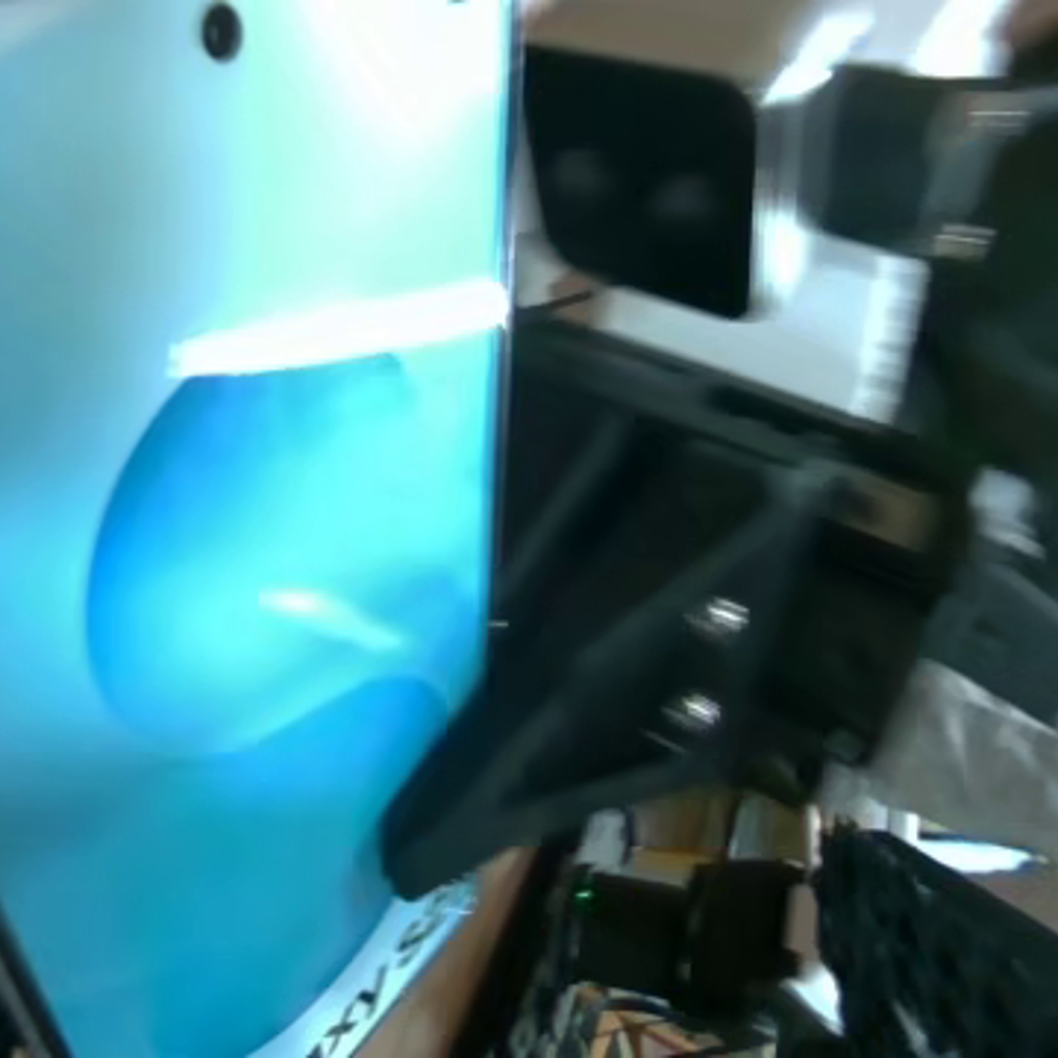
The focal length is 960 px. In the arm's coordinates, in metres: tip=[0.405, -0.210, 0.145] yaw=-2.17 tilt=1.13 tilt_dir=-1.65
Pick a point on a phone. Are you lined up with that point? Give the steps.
Phone: pixel (157, 442)
Going straight down, the gripper lands at: (277, 838)
Error right in the image ~ -0.030 m
Error up in the image ~ 0.040 m
Image right, in the arm's axes = (cos(yaw), sin(yaw)) = (cos(-2.17), sin(-2.17)) = (-0.564, -0.826)
Image up, in the arm's axes = (-sin(yaw), cos(yaw)) = (0.826, -0.564)
Move = error right * image right + error up * image up = -0.030 * (-0.564, -0.826) + 0.040 * (0.826, -0.564) = (0.050, 0.002) m
Target = tip + move = (0.405, -0.210) + (0.050, 0.002) = (0.455, -0.208) m
Length of the move = sqrt(0.050**2 + 0.002**2) = 0.050 m
Lined up (within 0.02 m)? 0.050 >= 0.02, so no
